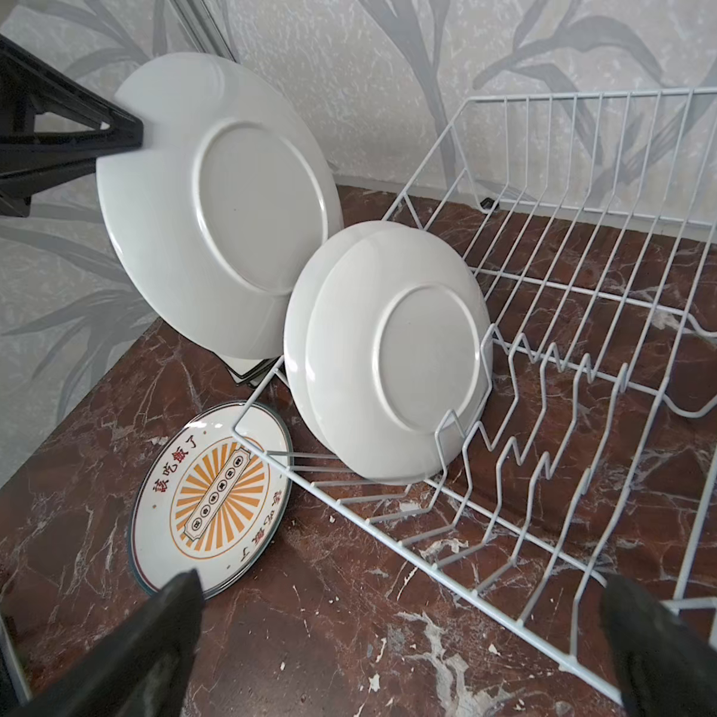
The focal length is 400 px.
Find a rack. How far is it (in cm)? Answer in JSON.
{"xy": [623, 213], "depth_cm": 46.7}
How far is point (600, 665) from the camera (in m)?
0.275
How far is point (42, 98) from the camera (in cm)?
22.0
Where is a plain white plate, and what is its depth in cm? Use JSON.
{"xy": [217, 202], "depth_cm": 26.3}
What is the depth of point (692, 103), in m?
0.375
